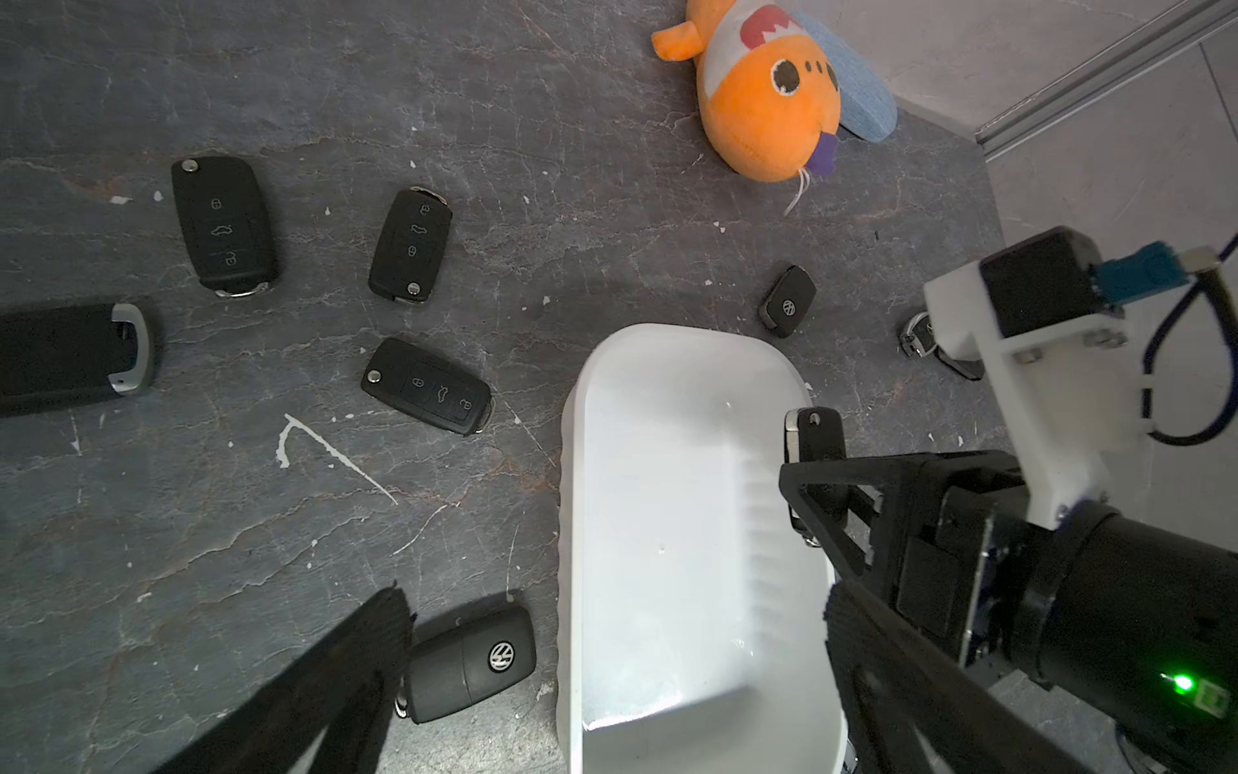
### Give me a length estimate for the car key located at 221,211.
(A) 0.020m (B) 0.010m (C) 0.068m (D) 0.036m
C

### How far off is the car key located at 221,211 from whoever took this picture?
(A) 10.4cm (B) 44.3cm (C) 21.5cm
C

